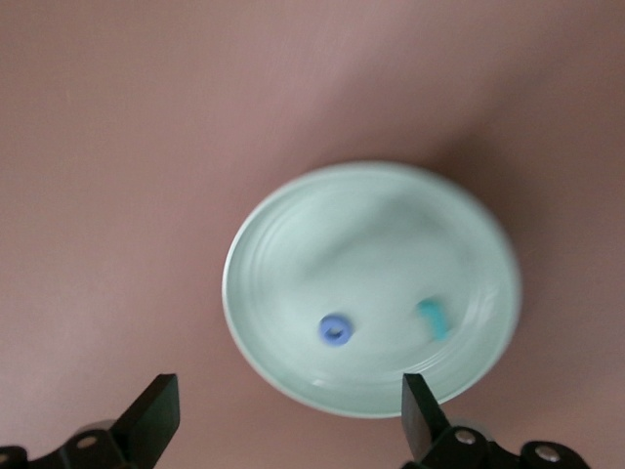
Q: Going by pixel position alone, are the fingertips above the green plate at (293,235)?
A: No.
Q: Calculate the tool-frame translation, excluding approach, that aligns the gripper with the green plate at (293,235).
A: Go 0.005 meters left and 0.055 meters up.
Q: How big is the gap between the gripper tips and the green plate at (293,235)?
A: Looks like 0.120 meters.
